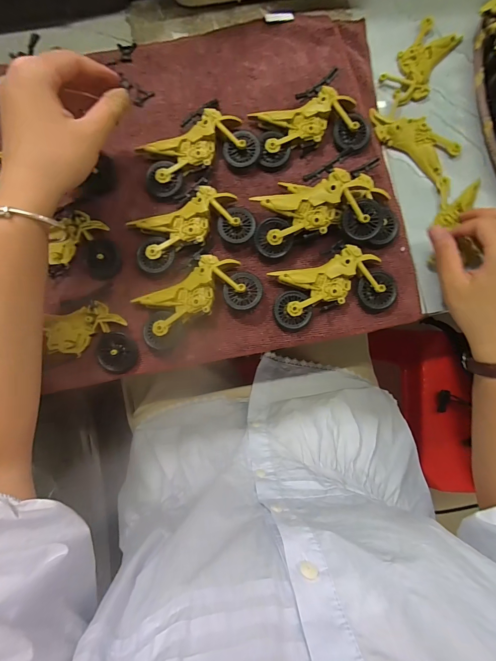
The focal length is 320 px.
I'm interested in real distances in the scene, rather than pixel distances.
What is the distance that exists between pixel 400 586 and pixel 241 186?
0.339 metres

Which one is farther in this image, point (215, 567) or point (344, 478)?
point (344, 478)

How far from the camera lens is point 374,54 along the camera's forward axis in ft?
1.130

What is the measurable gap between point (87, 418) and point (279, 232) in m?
0.480

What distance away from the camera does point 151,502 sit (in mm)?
378

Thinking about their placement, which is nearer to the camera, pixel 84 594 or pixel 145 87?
pixel 84 594

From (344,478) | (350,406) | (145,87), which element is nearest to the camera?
(145,87)

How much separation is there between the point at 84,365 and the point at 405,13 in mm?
497

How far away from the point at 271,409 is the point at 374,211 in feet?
0.892

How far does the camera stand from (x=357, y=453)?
0.403 meters

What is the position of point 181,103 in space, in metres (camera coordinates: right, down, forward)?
(-0.068, -0.234, 0.328)

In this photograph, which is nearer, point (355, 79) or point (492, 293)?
point (492, 293)

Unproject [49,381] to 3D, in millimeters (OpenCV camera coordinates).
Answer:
(-185, 48, 299)

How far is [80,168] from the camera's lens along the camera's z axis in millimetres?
236

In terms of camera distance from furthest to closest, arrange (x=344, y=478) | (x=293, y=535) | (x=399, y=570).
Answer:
(x=344, y=478)
(x=293, y=535)
(x=399, y=570)

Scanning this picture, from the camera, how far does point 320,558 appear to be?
20.9cm

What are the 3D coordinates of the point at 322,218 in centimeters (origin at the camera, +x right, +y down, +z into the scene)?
(6.9, -10.3, 29.3)

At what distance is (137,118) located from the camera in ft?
1.051

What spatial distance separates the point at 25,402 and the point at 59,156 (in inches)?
7.02

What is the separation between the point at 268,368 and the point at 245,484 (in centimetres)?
17.3

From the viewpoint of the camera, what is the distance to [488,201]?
0.337 metres

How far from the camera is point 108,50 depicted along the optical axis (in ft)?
1.088

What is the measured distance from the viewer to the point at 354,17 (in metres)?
0.346
